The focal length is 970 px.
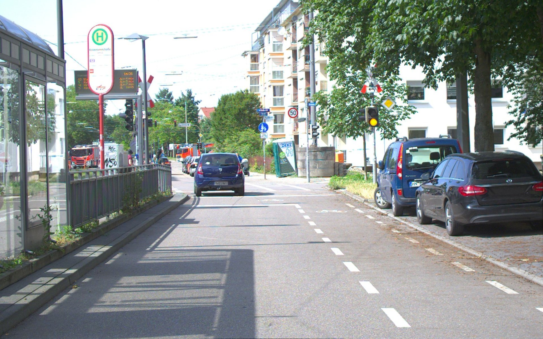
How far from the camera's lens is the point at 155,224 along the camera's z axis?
19.4 m

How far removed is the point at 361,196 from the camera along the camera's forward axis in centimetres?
3110

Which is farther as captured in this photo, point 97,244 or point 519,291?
point 97,244

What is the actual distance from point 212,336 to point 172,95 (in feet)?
92.7

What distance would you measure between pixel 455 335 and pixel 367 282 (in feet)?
10.7

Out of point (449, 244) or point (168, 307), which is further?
point (449, 244)

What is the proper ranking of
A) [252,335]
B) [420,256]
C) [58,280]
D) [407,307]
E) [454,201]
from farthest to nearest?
[454,201], [420,256], [58,280], [407,307], [252,335]

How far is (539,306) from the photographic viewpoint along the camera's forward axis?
972 centimetres

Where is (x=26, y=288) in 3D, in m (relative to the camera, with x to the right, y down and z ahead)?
(-2.52, 1.26, 10.05)

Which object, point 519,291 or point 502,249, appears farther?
point 502,249

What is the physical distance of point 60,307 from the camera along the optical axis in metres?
9.62

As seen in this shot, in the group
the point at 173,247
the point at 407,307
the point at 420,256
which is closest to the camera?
the point at 407,307

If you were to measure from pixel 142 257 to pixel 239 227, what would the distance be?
5672 millimetres

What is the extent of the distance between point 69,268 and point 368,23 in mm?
17172

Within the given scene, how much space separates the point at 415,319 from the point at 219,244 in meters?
7.65

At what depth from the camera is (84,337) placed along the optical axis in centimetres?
803

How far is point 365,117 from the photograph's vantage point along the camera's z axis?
3986cm

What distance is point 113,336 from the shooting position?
8086 millimetres

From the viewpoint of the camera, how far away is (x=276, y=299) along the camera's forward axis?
10082 millimetres

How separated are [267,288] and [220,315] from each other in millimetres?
1861

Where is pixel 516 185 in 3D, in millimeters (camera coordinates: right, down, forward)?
(4191, 328, 16460)

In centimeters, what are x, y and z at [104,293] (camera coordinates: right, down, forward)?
(-178, 137, 1046)

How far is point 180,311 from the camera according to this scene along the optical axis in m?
9.35
